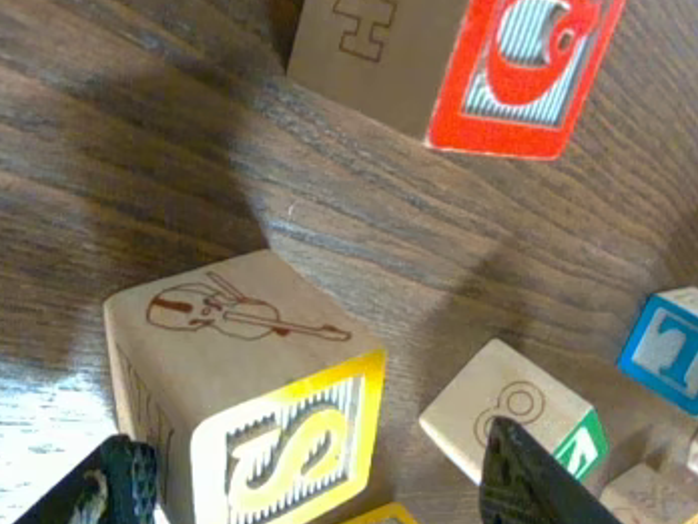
The spot at [528, 496] appears at a camera distance of 7.5 centimetres.
The spot at [313, 486] lies at a distance from the spot at [680, 402] of about 16.9 centimetres.
The distance from the spot at [528, 496] to the spot at [97, 304] is 6.5 centimetres.
Compared with the spot at [301, 362], the spot at [680, 402] is farther from the lens by 13.5 centimetres.
